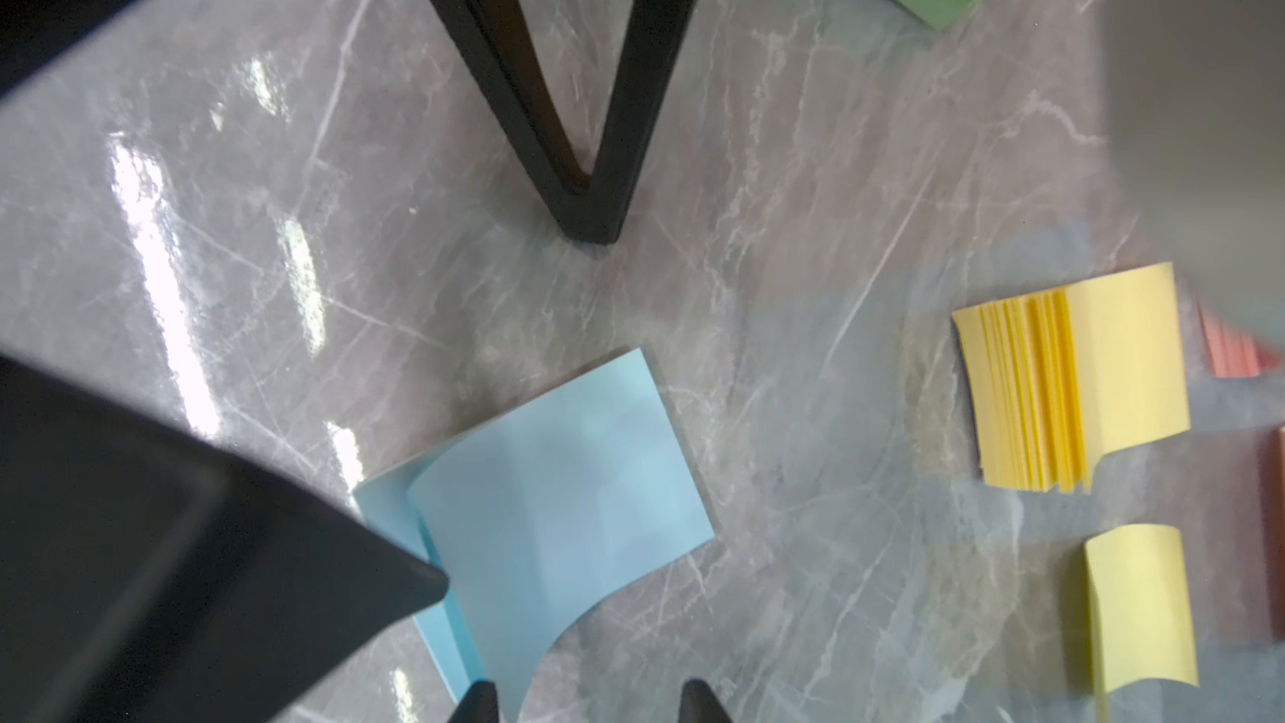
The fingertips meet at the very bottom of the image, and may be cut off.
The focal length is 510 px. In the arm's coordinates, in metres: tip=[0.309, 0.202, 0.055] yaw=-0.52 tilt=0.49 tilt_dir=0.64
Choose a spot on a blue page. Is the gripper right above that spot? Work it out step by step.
Blue page: pixel (557, 503)
Where the gripper would land: (566, 632)
Offset right in the image ≈ -0.002 m
Offset up in the image ≈ 0.030 m
Image right, in the arm's axes = (cos(yaw), sin(yaw)) = (cos(-0.52), sin(-0.52)) = (0.868, -0.497)
Image up, in the arm's axes = (-sin(yaw), cos(yaw)) = (0.497, 0.868)
Move = offset right × image right + offset up × image up = -0.002 × (0.868, -0.497) + 0.030 × (0.497, 0.868) = (0.013, 0.027) m
New position = tip + move = (0.309, 0.202) + (0.013, 0.027) = (0.322, 0.229) m
Length of the move = √(0.013² + 0.027²) = 0.030 m
Lined up (within 0.02 m)? 0.030 ≥ 0.02, so no
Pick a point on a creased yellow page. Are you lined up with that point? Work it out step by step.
Creased yellow page: pixel (1144, 644)
Where the gripper would land: (566, 632)
Offset right in the image ≈ 0.201 m
Offset up in the image ≈ -0.022 m
Image right, in the arm's axes = (cos(yaw), sin(yaw)) = (cos(-0.52), sin(-0.52)) = (0.868, -0.497)
Image up, in the arm's axes = (-sin(yaw), cos(yaw)) = (0.497, 0.868)
Move = offset right × image right + offset up × image up = 0.201 × (0.868, -0.497) + (-0.022) × (0.497, 0.868) = (0.164, -0.119) m
New position = tip + move = (0.309, 0.202) + (0.164, -0.119) = (0.473, 0.083) m
Length of the move = √(0.164² + (-0.119)²) = 0.203 m
Lined up (within 0.02 m)? 0.203 ≥ 0.02, so no
